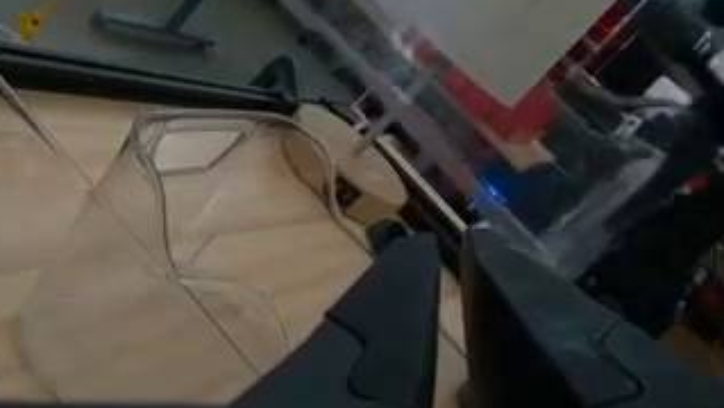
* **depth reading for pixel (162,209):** 0.461 m
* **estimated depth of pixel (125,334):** 0.357 m
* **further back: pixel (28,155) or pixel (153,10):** Pixel (153,10)
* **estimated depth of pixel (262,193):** 0.584 m
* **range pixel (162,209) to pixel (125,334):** 0.120 m
